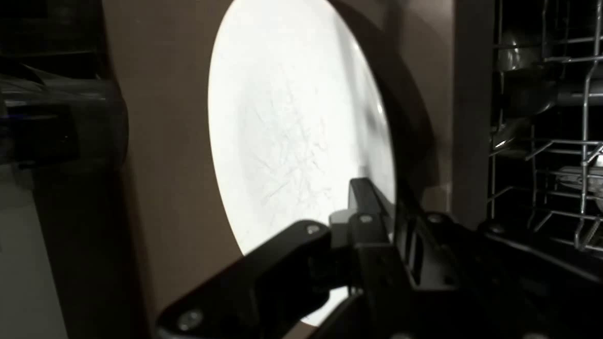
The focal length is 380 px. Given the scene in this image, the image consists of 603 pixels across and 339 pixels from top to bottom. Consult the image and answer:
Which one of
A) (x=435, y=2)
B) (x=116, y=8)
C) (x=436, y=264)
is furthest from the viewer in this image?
(x=116, y=8)

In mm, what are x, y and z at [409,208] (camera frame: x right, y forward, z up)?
(43, 150, -16)

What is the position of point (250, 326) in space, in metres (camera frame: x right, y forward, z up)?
(-0.012, 0.086, -0.036)

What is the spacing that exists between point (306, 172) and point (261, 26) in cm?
9.1

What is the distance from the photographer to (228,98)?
0.28 meters

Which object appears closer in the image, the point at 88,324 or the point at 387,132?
the point at 387,132

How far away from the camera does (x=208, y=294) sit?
0.09 m

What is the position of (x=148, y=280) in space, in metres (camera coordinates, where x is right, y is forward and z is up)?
(-0.239, 0.599, -0.175)

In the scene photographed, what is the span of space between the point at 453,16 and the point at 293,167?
0.13 m

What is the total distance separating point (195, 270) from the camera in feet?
1.44

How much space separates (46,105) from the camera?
1.497ft

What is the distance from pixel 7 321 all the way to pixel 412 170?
710 mm

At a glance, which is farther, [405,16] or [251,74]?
[251,74]

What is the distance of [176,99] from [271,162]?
6.84 inches

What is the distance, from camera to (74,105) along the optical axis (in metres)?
0.47

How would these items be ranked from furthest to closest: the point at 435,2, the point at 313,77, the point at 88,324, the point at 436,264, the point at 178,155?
1. the point at 88,324
2. the point at 178,155
3. the point at 313,77
4. the point at 435,2
5. the point at 436,264

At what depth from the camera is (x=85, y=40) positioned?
1.735 ft

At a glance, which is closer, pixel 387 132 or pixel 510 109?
pixel 387 132

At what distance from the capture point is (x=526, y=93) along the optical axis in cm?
36.1

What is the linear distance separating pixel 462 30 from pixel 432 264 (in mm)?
102

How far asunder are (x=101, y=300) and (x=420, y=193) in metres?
0.68

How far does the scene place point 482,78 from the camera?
17.6cm

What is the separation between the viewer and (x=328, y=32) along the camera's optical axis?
7.18 inches
